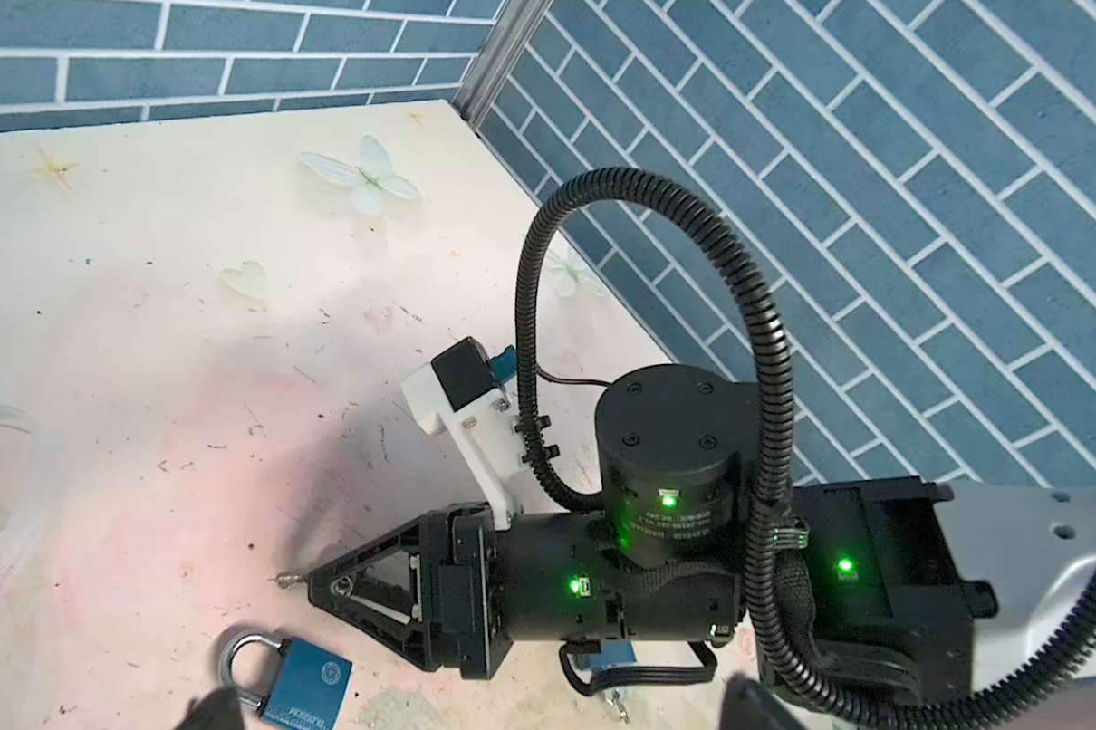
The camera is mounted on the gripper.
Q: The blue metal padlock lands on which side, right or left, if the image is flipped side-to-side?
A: Right
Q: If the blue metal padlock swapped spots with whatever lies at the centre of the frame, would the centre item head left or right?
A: Left
